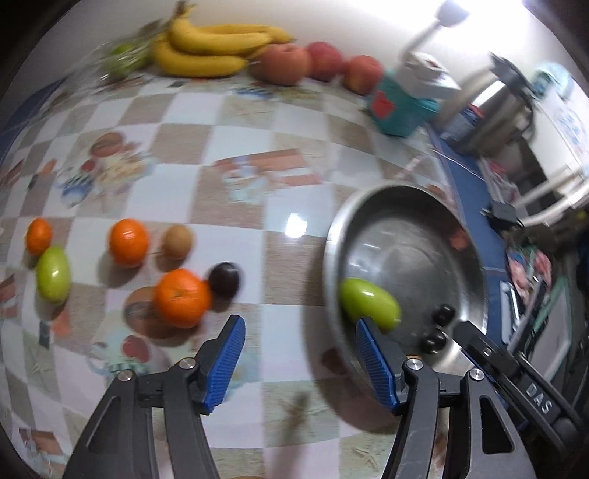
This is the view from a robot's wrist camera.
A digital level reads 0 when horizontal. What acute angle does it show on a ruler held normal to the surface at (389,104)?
3°

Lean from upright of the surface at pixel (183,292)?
72°

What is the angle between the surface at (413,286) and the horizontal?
0°

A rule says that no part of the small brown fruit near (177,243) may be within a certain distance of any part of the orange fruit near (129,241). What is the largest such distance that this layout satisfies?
0.011m

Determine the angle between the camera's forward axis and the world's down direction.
26°

